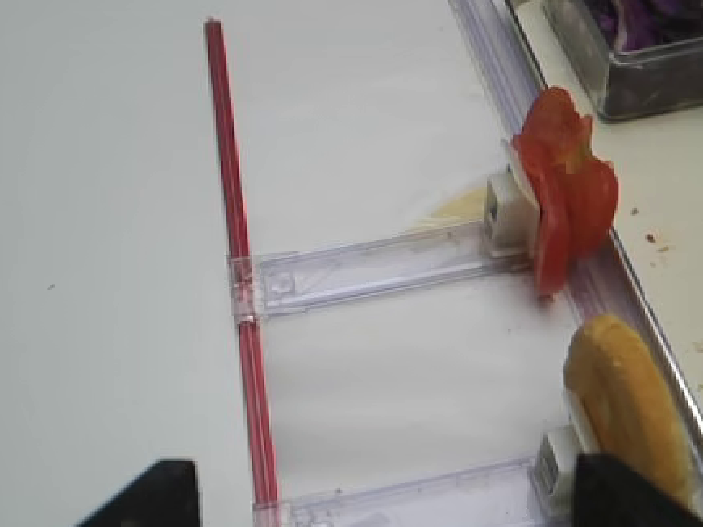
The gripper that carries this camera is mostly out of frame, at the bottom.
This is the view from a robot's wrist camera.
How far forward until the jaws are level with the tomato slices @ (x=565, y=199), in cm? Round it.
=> 26 centimeters.
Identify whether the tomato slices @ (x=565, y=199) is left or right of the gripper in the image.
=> Right.
